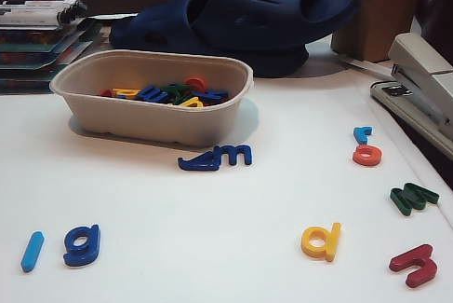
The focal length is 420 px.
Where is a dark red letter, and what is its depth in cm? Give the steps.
Location: (414, 260)
Opposite edges: (407, 251), (423, 285)
Size in pixels = sqrt((423 - 407)^2 + (285 - 251)^2) = 38 px
Physical size: about 2.2 cm
Depth = focal length * physical size / size in pixels = 420 * 2.2 / 38 = 24.3 cm
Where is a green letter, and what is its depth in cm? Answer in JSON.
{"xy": [414, 198], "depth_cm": 31.1}
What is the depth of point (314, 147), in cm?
38.0
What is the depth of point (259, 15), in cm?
46.6
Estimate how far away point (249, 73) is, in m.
0.397
